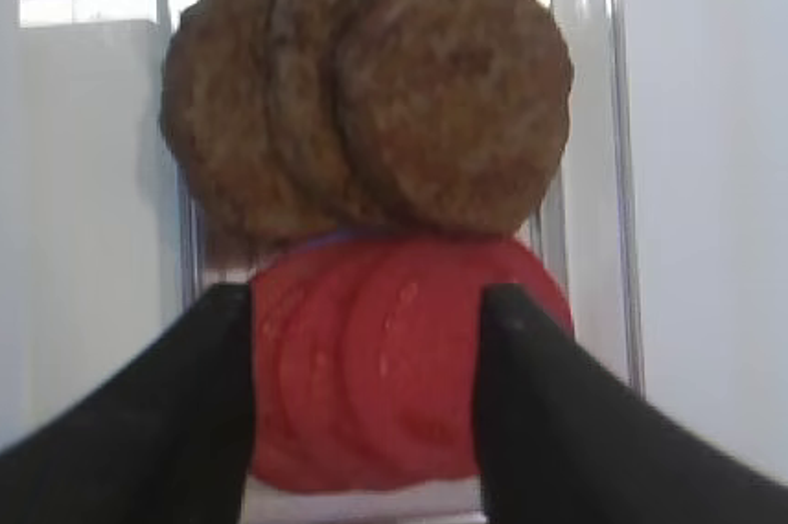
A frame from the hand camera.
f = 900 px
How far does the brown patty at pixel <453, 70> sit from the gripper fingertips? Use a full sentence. The gap between the jaw tips and the brown patty at pixel <453, 70> is about 152 mm.
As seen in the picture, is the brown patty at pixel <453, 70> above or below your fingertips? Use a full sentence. The brown patty at pixel <453, 70> appears above the fingertips in the picture.
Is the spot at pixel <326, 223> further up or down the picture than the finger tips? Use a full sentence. The spot at pixel <326, 223> is further up in the picture.
